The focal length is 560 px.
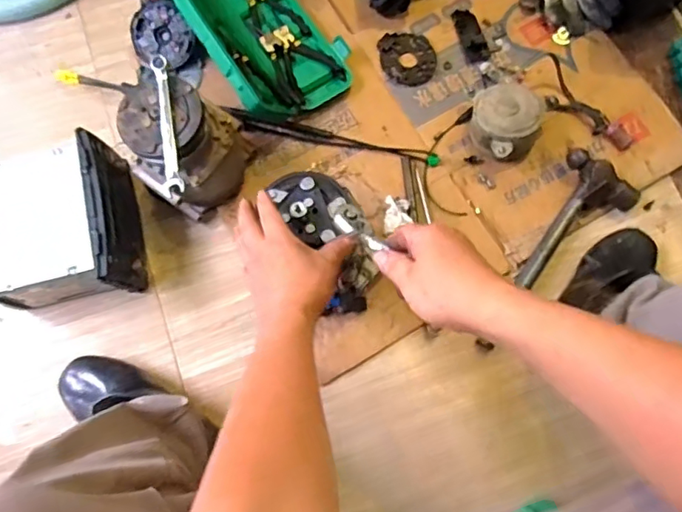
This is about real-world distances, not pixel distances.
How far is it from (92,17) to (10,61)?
15.2cm

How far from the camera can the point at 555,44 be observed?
92.3 cm

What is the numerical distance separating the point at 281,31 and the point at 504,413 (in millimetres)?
677

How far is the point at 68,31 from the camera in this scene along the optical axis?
0.929 meters

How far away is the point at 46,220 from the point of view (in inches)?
28.66

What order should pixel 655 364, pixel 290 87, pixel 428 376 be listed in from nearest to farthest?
pixel 655 364 → pixel 428 376 → pixel 290 87

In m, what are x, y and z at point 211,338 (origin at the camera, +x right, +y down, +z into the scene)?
(-0.188, 0.119, 0.804)

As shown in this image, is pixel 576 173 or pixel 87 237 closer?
pixel 87 237

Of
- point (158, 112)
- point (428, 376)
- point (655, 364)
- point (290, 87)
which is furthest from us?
point (290, 87)

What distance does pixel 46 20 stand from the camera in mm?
935

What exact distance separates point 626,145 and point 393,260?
1.984 ft

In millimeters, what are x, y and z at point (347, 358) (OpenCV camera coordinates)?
(9, 144, 780)

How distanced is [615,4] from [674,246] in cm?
40.2

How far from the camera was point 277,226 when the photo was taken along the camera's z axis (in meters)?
0.559

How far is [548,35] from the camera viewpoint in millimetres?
928

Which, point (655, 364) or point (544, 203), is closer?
point (655, 364)

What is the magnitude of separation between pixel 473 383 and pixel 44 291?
59.9 cm

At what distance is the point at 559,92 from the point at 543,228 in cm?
24.1

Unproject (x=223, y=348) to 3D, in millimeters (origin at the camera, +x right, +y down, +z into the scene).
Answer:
(-169, 133, 797)

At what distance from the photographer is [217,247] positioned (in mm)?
835

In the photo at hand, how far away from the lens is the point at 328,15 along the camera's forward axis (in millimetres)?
920

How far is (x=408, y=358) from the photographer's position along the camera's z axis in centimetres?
79.0
